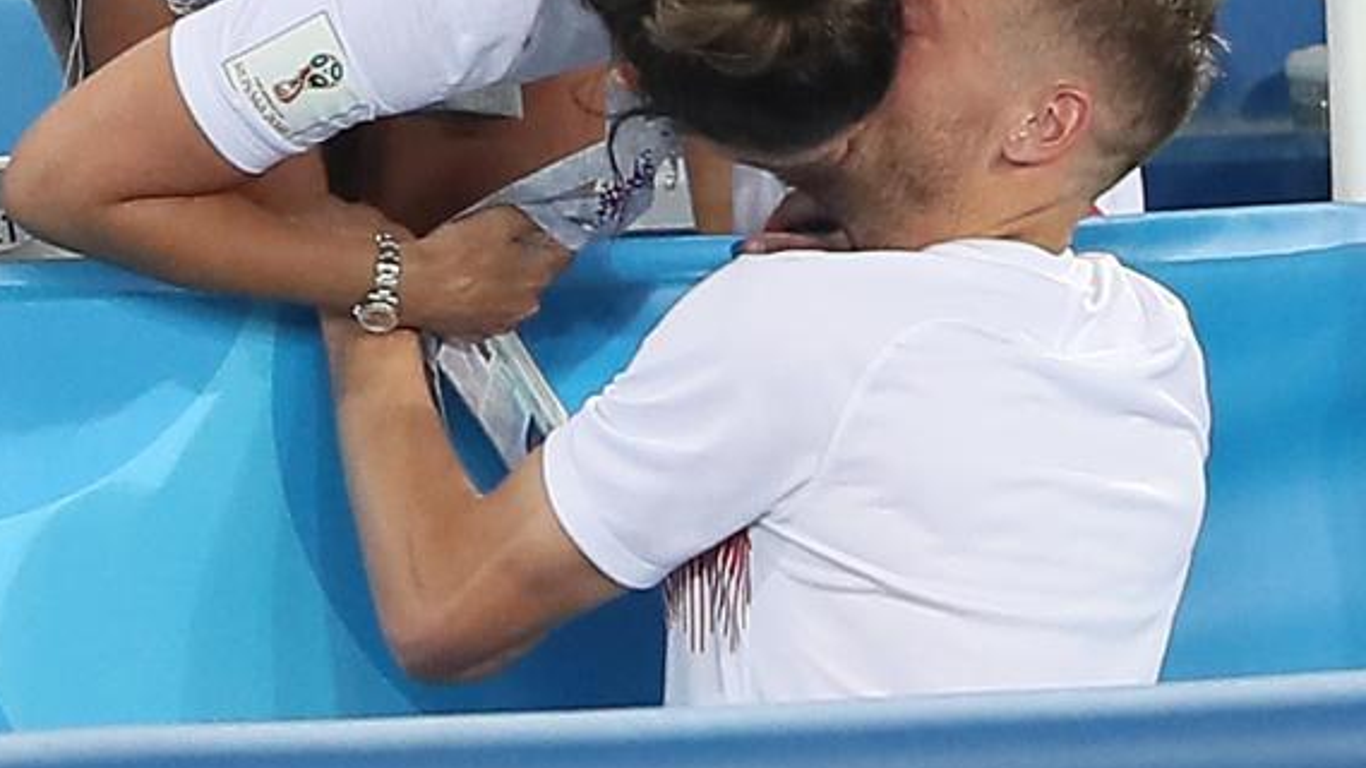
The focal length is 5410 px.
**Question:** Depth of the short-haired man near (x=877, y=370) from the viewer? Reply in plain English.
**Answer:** Somewhere near 3.15 m.

